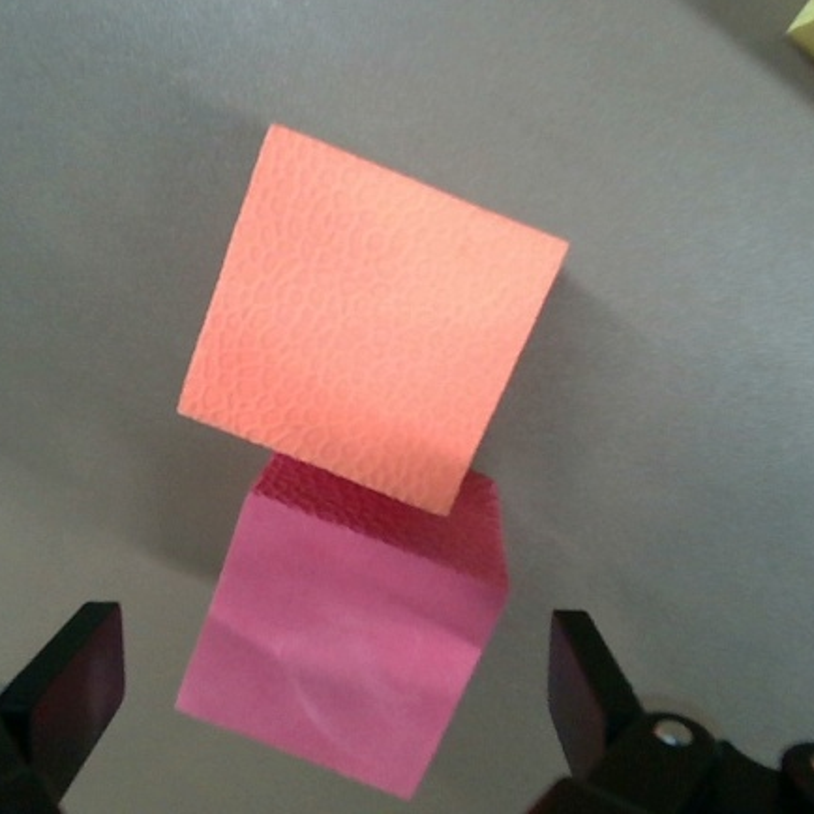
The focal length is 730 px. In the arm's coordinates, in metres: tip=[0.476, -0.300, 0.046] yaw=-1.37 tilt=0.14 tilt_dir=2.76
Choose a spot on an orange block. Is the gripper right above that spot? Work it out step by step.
Orange block: at (368, 346)
Going straight down, the gripper lands at: (337, 646)
Error right in the picture ≈ 0.009 m
Error up in the picture ≈ 0.071 m
Picture right, in the arm's axes = (cos(yaw), sin(yaw)) = (cos(-1.37), sin(-1.37)) = (0.199, -0.980)
Picture up, in the arm's axes = (-sin(yaw), cos(yaw)) = (0.980, 0.199)
Move = error right * picture right + error up * picture up = 0.009 * (0.199, -0.980) + 0.071 * (0.980, 0.199) = (0.071, 0.005) m
New position = tip + move = (0.476, -0.300) + (0.071, 0.005) = (0.547, -0.295) m
Length of the move = sqrt(0.071^2 + 0.005^2) = 0.071 m
Lined up (within 0.02 m)? 0.071 >= 0.02, so no
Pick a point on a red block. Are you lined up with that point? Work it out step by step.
Red block: at (349, 657)
Going straight down, the gripper lands at: (337, 646)
Error right in the picture ≈ 0.003 m
Error up in the picture ≈ 0.000 m
Picture right, in the arm's axes = (cos(yaw), sin(yaw)) = (cos(-1.37), sin(-1.37)) = (0.199, -0.980)
Picture up, in the arm's axes = (-sin(yaw), cos(yaw)) = (0.980, 0.199)
Move = error right * picture right + error up * picture up = 0.003 * (0.199, -0.980) + 0.000 * (0.980, 0.199) = (0.001, -0.003) m
New position = tip + move = (0.476, -0.300) + (0.001, -0.003) = (0.477, -0.303) m
Length of the move = sqrt(0.001^2 + (-0.003)^2) = 0.003 m
Lined up (within 0.02 m)? 0.003 < 0.02, so yes
